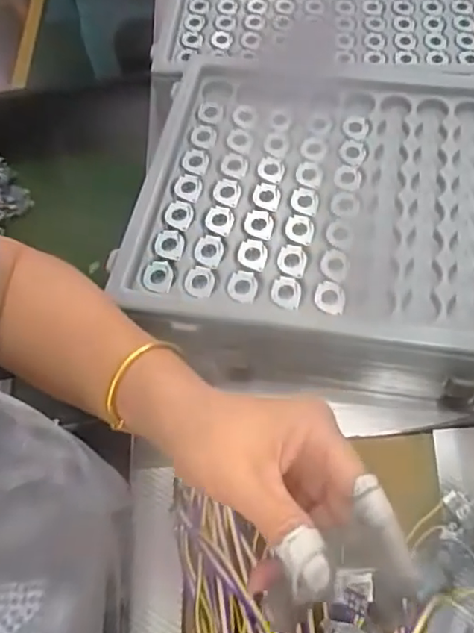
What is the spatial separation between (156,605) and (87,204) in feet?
2.502

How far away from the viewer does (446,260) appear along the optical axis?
44.1cm

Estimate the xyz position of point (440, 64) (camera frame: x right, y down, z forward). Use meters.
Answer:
(0.231, -0.287, 0.581)

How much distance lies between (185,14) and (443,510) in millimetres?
602

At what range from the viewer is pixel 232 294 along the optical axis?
46.0 centimetres

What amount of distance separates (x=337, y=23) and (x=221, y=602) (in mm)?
601

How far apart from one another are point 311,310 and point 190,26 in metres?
0.422

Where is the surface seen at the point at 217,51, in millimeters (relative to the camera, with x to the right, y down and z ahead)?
(-21, -313, 635)

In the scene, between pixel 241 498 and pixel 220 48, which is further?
pixel 220 48

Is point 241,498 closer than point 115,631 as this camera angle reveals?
Yes

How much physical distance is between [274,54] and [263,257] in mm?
289

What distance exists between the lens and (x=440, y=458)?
1.358 feet

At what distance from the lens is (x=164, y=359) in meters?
0.320

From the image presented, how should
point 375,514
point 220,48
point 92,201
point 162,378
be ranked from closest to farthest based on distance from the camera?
point 375,514 → point 162,378 → point 220,48 → point 92,201

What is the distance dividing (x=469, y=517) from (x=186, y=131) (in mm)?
410

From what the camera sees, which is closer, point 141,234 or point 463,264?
point 463,264

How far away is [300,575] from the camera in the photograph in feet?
0.753

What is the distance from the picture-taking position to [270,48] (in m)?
0.624

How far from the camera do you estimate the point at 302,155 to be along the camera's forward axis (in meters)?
0.501

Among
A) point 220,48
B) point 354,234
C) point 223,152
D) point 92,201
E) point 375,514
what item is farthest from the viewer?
point 92,201

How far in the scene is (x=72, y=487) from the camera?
0.288 meters

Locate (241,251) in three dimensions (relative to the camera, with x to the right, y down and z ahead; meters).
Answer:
(0.006, -0.057, 0.473)

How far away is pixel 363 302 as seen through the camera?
17.13 inches
